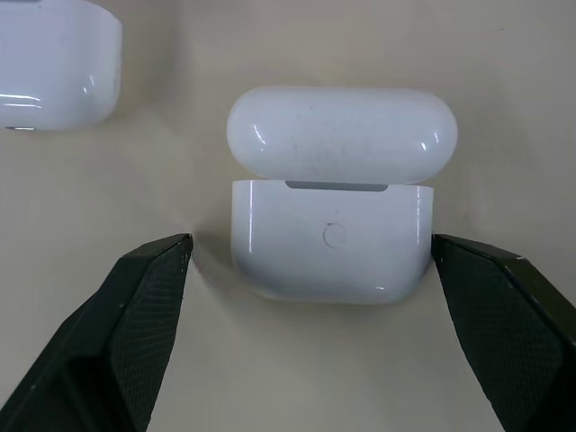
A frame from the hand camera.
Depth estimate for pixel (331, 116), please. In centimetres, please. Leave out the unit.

8.0

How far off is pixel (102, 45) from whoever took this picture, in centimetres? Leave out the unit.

8.7

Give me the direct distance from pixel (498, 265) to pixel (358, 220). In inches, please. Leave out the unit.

1.2

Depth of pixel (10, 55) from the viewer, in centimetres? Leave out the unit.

8.2

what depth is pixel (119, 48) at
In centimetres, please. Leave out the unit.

9.2

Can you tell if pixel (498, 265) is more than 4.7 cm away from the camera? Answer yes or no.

Yes.

